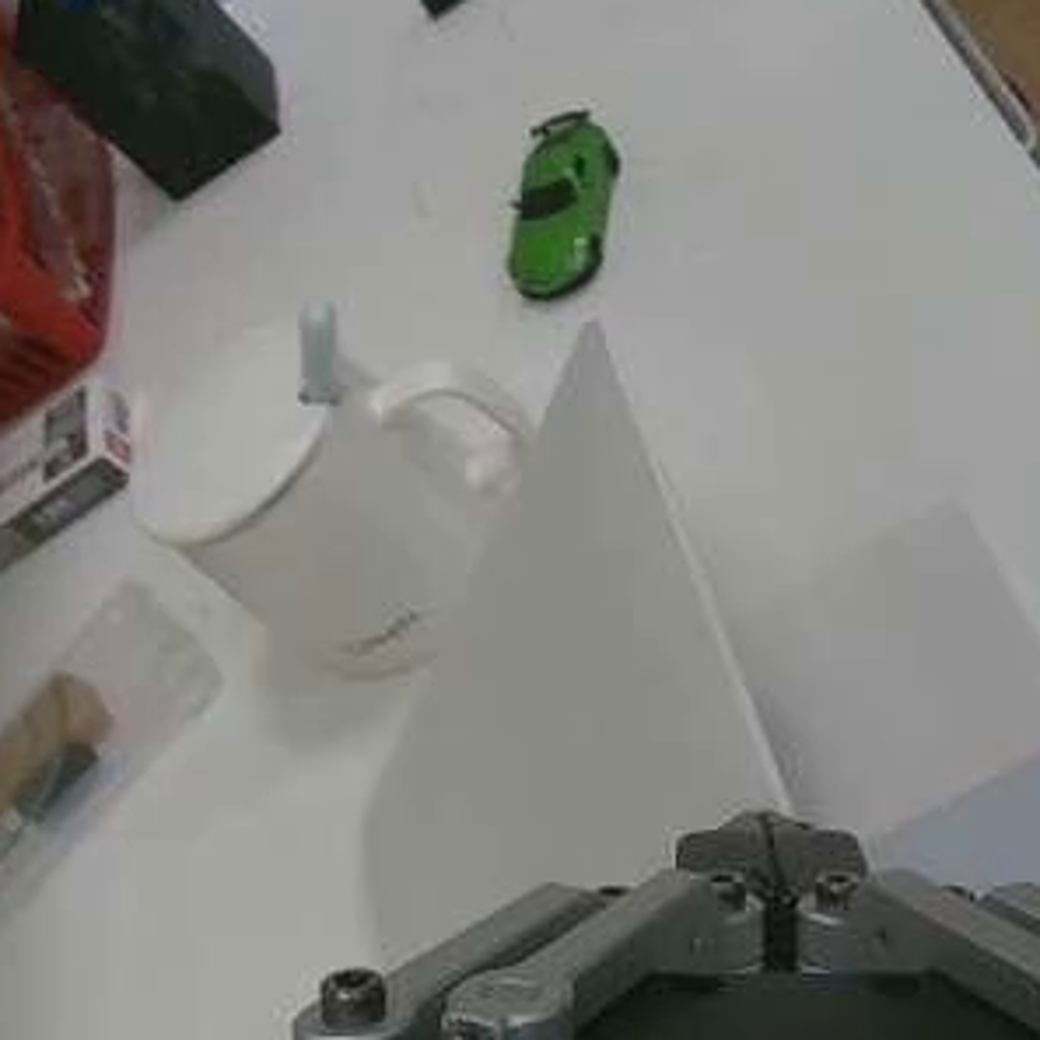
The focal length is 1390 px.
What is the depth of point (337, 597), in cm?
44.0
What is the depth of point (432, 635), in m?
0.468
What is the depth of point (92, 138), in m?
0.739
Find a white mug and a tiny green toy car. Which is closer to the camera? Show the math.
White mug: at (327, 520), depth ≈ 42.4 cm
Tiny green toy car: at (565, 208), depth ≈ 53.2 cm
Compare the depths: 42.4 < 53.2
Answer: white mug
